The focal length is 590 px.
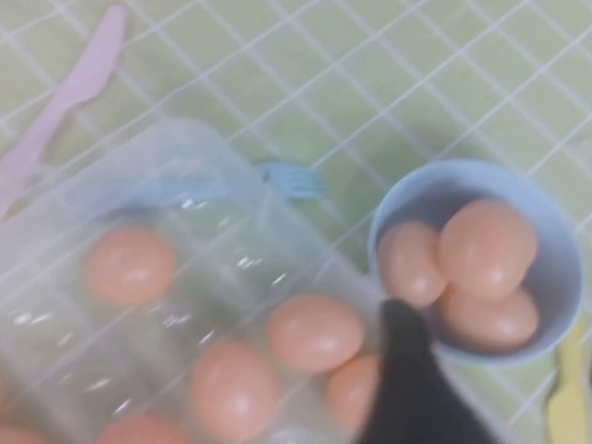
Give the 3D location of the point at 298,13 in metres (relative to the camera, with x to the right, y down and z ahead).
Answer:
(0.002, -0.153, 0.434)

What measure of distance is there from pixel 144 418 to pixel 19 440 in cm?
5.7

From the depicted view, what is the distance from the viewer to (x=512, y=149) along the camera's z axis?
410 mm

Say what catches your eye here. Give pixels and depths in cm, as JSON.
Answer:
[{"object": "bowl", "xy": [561, 281], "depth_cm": 33.7}, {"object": "box", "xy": [170, 150], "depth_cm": 35.7}]

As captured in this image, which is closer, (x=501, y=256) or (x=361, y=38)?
(x=501, y=256)

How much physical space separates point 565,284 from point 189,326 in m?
0.213

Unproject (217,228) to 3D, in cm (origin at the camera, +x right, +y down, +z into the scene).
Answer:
(-4.8, 0.4, 35.5)

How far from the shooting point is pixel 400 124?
0.406 m

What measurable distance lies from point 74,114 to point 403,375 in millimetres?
347

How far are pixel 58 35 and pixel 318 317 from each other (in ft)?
0.865

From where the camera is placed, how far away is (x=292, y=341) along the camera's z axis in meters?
0.308

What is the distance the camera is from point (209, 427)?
11.53 inches

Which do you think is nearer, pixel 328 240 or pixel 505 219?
pixel 505 219

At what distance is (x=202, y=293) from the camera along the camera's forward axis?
1.114ft

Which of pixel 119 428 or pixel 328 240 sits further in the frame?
pixel 328 240

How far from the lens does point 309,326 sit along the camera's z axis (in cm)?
30.8

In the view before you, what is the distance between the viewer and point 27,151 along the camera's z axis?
0.365 m

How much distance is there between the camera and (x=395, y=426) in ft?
0.235
